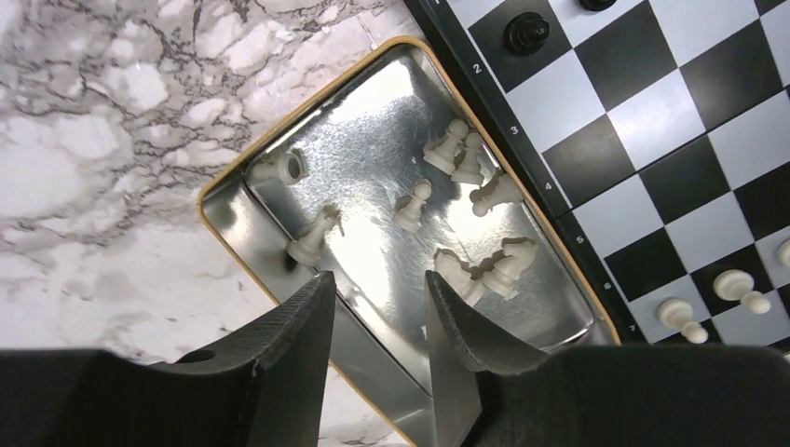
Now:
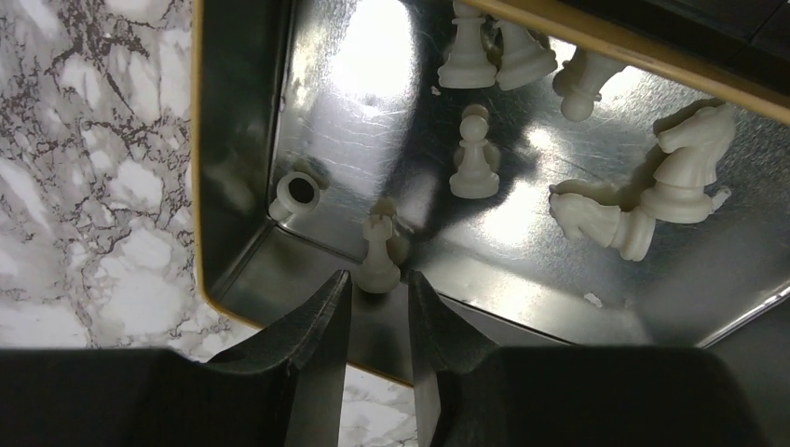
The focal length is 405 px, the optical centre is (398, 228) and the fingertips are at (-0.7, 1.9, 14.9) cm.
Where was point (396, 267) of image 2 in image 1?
[320, 253]
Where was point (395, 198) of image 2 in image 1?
[346, 208]
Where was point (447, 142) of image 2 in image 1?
[401, 191]
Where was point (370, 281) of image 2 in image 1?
[298, 253]
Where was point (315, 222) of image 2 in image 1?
[282, 193]
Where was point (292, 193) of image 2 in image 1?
[288, 166]
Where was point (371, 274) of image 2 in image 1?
[303, 248]
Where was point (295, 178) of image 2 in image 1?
[293, 158]
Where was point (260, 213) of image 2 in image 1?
[240, 166]
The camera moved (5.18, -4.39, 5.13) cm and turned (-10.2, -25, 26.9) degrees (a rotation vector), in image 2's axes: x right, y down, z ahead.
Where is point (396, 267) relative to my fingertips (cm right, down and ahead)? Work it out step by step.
In image 1: (320, 253)
Lens distortion: small
Without the rotation = (320, 253) rotated by (10.2, 25, -26.9) degrees = (497, 173)
Disparity in x = 497 - 396 = 101 px
Pixels from centre = 497 - 398 = 99 px
Depth = (focal length * move right - pixels from centre * move ahead) / disparity = (405 * 5.18 - 99 * 5.13) / 101 = (2097.9 - 507.87) / 101 = 1590.03 / 101 = 15.7 cm
Right of the camera = (x - centre x) * depth / focal length = (396 - 398) * 15.7 / 405 = -0.1 cm
Down from the camera = (y - centre y) * depth / focal length = (267 - 228) * 15.7 / 405 = 1.5 cm
Offset = (right, down, depth) - fingertips = (-0.1, 1.5, 15.7) - (-0.7, 1.9, 14.9) = (0.6, -0.4, 0.8) cm
Between the fingers? maybe
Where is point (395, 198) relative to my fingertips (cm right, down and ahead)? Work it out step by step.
In image 1: (346, 208)
Lens distortion: small
Without the rotation = (346, 208) rotated by (10.2, 25, -26.9) degrees = (500, 118)
Disparity in x = 500 - 395 = 105 px
Pixels from centre = 500 - 398 = 102 px
Depth = (focal length * move right - pixels from centre * move ahead) / disparity = (405 * 5.18 - 102 * 5.13) / 105 = (2097.9 - 523.26) / 105 = 1574.64 / 105 = 15.0 cm
Right of the camera = (x - centre x) * depth / focal length = (395 - 398) * 15.0 / 405 = -0.1 cm
Down from the camera = (y - centre y) * depth / focal length = (198 - 228) * 15.0 / 405 = -1.1 cm
Offset = (right, down, depth) - fingertips = (-0.1, -1.1, 15.0) - (-0.7, 1.9, 14.9) = (0.6, -3.0, 0.1) cm
Between the fingers? no
